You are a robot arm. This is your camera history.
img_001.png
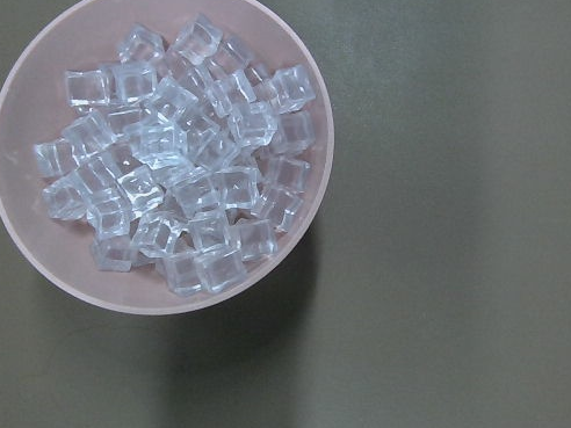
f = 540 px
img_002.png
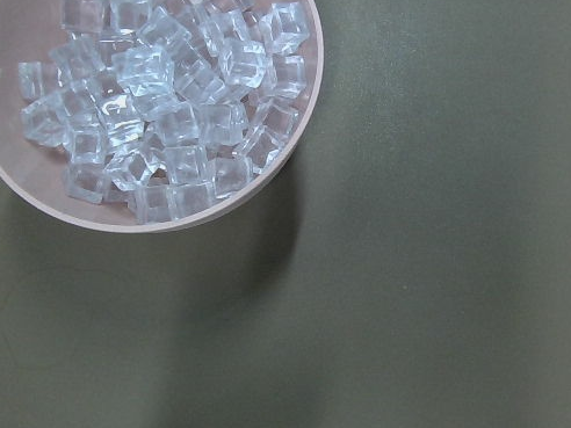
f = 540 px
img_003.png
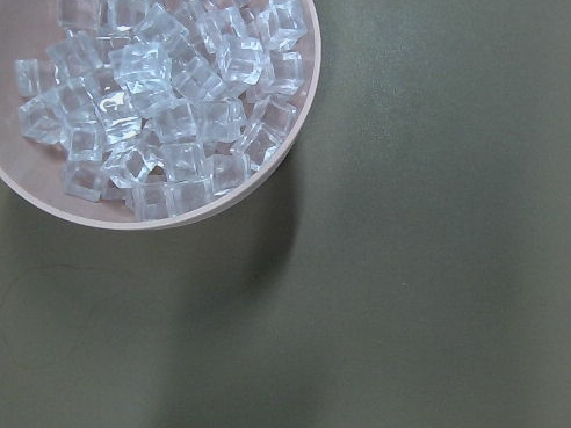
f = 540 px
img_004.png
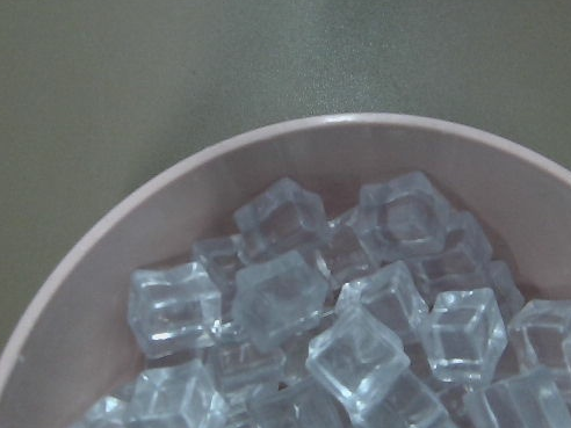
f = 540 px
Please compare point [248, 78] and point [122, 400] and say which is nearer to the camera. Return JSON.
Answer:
{"estimate": "point [122, 400]"}
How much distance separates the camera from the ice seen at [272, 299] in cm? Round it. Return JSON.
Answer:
{"estimate_cm": 17}
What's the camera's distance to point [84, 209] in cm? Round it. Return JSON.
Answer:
{"estimate_cm": 24}
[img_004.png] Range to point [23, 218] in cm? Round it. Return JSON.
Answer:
{"estimate_cm": 24}
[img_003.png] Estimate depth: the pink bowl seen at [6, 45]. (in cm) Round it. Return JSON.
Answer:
{"estimate_cm": 33}
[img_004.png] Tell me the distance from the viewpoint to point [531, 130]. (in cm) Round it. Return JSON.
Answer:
{"estimate_cm": 25}
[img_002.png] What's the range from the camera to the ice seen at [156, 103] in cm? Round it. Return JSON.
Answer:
{"estimate_cm": 33}
